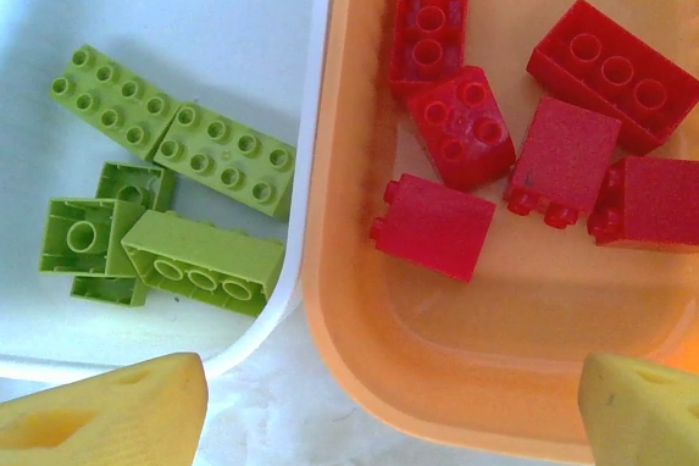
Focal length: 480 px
Prompt: From the camera's view, which side of the lime green studded plastic brick at pixel column 95, row 88 should I push, right or left, to slide it toward the red lego at pixel column 589, row 62?
Response: Left

Prompt: Suppose the lime green studded plastic brick at pixel column 95, row 88 stays put and the red lego at pixel column 589, row 62 is blown toward it. Would the red lego at pixel column 589, row 62 drift to the right in the photo?
Response: No

